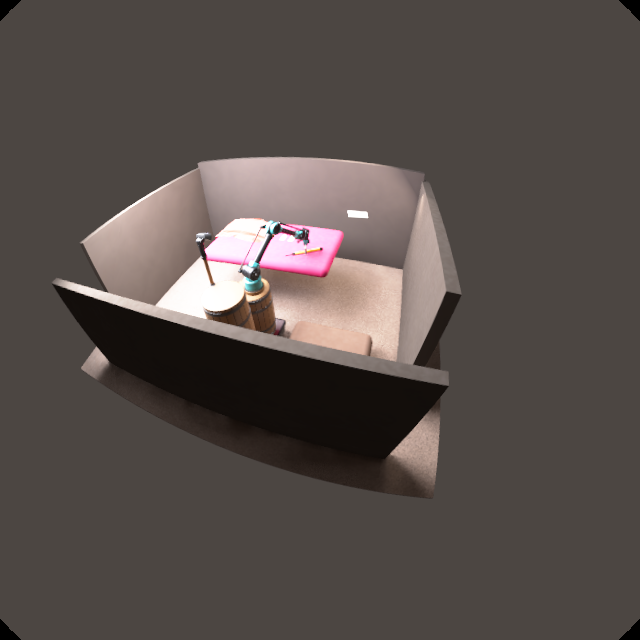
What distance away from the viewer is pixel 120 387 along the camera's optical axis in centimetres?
241.0

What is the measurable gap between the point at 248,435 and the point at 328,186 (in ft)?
10.43

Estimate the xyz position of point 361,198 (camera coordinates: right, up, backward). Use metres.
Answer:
(0.565, 1.653, -3.304)

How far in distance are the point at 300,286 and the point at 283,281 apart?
272 mm

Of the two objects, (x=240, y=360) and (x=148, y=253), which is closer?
(x=240, y=360)

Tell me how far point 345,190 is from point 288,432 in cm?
302.3

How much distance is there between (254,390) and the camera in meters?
1.62

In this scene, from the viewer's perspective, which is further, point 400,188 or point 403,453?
point 400,188

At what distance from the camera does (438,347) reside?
289.7 centimetres

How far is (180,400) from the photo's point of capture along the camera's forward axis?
238.3 cm

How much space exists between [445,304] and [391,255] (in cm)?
257.8

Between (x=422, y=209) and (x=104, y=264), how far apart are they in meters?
3.73

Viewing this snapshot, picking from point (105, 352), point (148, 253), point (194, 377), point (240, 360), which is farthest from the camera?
point (148, 253)

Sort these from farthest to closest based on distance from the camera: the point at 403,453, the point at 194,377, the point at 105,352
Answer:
1. the point at 105,352
2. the point at 403,453
3. the point at 194,377

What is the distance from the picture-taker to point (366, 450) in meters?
1.96

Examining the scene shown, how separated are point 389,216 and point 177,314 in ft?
9.96

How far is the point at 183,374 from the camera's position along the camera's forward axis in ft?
6.07

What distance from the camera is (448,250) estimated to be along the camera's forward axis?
1.67 metres

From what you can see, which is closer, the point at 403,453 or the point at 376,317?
the point at 403,453

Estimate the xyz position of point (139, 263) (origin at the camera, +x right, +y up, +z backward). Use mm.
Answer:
(-2387, 747, -2872)

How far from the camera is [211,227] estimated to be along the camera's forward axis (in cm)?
427.4

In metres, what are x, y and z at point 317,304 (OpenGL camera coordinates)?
(-0.032, 0.198, -3.370)

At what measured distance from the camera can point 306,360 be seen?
119.7cm
